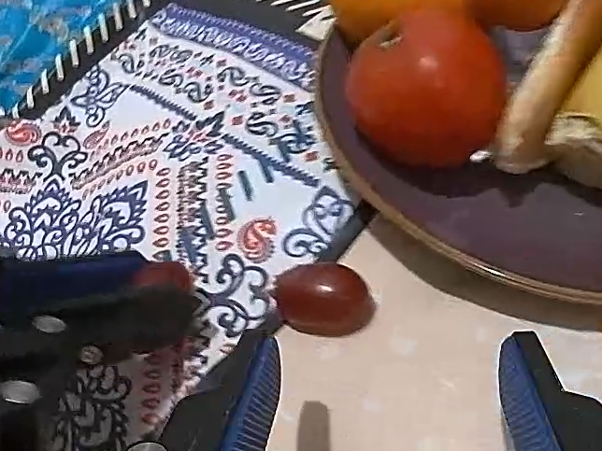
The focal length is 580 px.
Getting the dark plate at (552, 234) to the tomato at (428, 85) means moving it which way on screen, right or left?
Answer:
left
Based on the photo, is the tomato at (428, 85) narrow enough to grip with fingers that open to 24 mm? (Y/N)
Answer:
N.
Relative to the dark plate at (552, 234), is the tomato at (428, 85) up or down in the image?
Answer:
up
